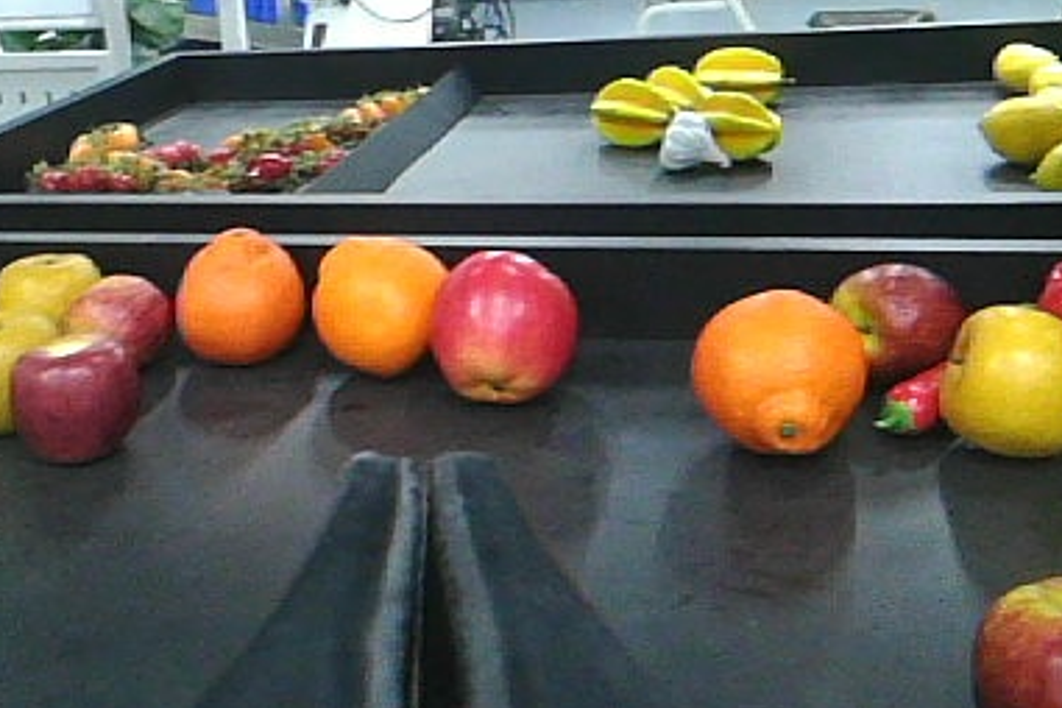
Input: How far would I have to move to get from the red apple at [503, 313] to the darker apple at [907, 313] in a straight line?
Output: 24.1 centimetres
